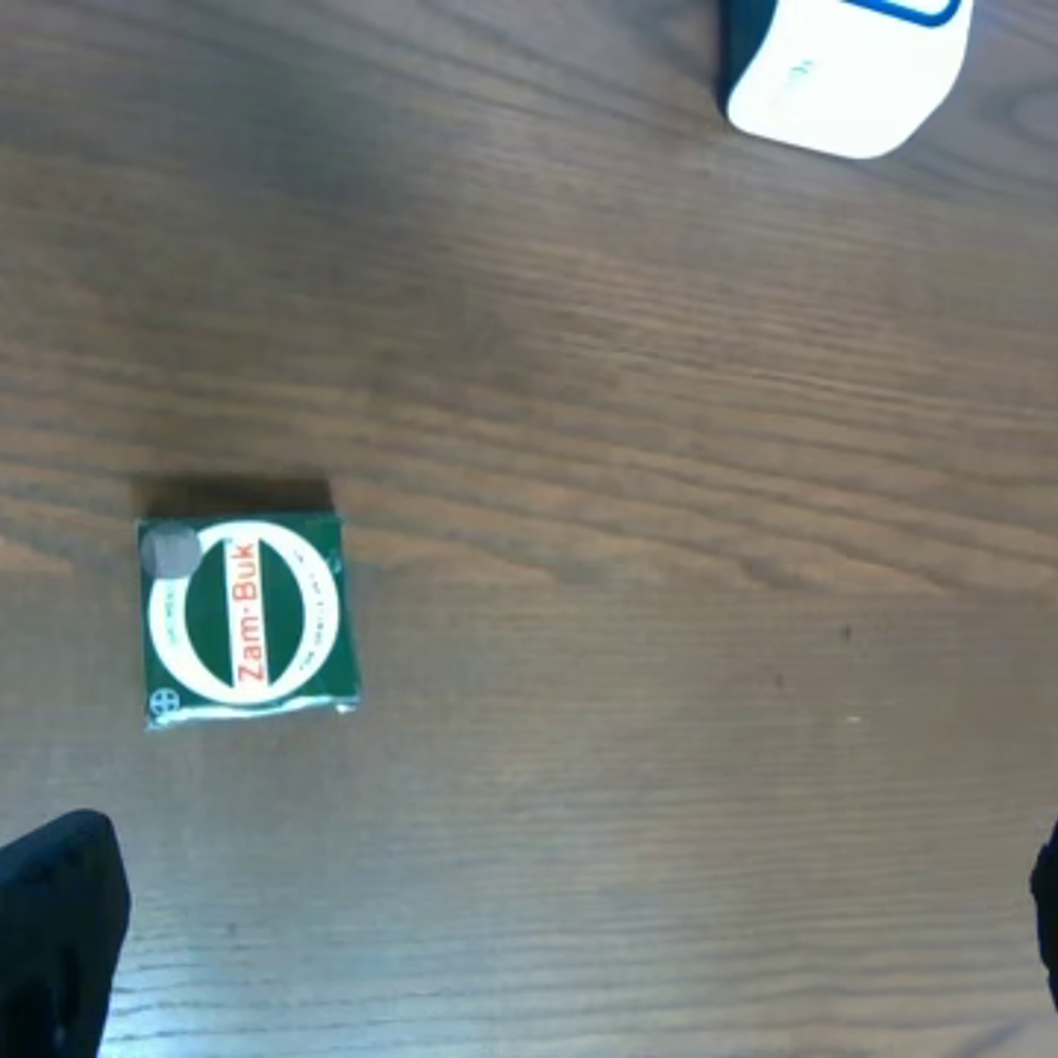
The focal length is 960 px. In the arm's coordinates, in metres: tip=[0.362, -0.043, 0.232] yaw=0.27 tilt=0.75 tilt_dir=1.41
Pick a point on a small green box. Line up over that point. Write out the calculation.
Small green box: pixel (248, 621)
Spot straight below the gripper: (305, 771)
Error right in the picture ≈ -0.023 m
Error up in the picture ≈ 0.046 m
Picture right, in the arm's axes = (cos(yaw), sin(yaw)) = (cos(0.27), sin(0.27)) = (0.964, 0.267)
Picture up, in the arm's axes = (-sin(yaw), cos(yaw)) = (-0.267, 0.964)
Move = error right * picture right + error up * picture up = -0.023 * (0.964, 0.267) + 0.046 * (-0.267, 0.964) = (-0.034, 0.038) m
New position = tip + move = (0.362, -0.043) + (-0.034, 0.038) = (0.328, -0.005) m
Length of the move = sqrt((-0.034)^2 + 0.038^2) = 0.051 m
Lined up before the move (within 0.02 m)? 0.051 >= 0.02, so no
